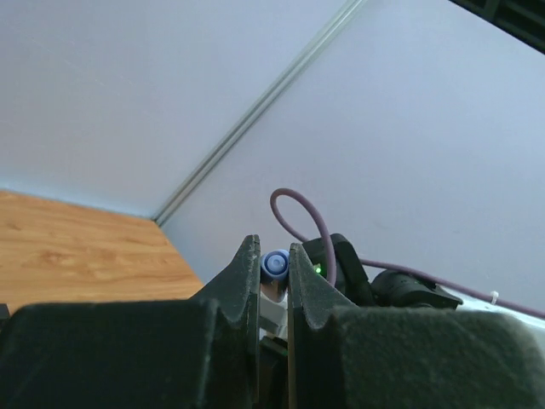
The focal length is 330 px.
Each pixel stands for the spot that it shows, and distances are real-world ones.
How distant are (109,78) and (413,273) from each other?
0.568 m

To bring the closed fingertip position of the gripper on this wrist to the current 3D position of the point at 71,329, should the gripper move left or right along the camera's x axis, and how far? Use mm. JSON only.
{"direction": "left", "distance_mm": 20}

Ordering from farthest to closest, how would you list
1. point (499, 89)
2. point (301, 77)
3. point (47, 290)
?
1. point (301, 77)
2. point (499, 89)
3. point (47, 290)

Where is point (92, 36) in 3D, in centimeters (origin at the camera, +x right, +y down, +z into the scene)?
(-28.3, -26.2, 50.2)

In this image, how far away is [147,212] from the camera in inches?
35.52

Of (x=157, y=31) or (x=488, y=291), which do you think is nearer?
(x=157, y=31)

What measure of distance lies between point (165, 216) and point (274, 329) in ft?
2.535

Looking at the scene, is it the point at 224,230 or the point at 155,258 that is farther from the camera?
the point at 224,230

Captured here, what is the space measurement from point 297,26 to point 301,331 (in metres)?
0.887

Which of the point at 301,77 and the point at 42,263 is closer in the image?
the point at 42,263

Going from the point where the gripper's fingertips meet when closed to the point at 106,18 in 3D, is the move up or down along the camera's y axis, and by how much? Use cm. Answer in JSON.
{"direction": "up", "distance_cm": 30.6}

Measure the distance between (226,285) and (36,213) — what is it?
618mm

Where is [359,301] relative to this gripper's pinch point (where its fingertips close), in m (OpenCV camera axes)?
(0.083, 0.075, 0.183)

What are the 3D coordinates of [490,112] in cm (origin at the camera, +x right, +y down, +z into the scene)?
(47.8, -21.5, 74.1)

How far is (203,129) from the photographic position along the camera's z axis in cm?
83.7

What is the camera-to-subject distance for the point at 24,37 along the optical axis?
17.51 inches

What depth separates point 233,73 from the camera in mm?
775

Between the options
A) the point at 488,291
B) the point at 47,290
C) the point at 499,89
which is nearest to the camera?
the point at 47,290

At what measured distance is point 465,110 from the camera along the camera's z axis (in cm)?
75.8

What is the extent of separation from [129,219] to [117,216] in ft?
0.119

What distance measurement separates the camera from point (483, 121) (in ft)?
2.436

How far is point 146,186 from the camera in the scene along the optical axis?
82.9 centimetres

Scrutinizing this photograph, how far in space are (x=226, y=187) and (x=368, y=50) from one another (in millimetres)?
515

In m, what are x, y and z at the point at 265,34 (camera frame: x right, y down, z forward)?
(-0.029, -0.397, 0.759)

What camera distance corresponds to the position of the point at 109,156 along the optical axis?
684mm

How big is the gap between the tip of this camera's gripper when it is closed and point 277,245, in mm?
701

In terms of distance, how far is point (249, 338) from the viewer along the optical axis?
82 mm
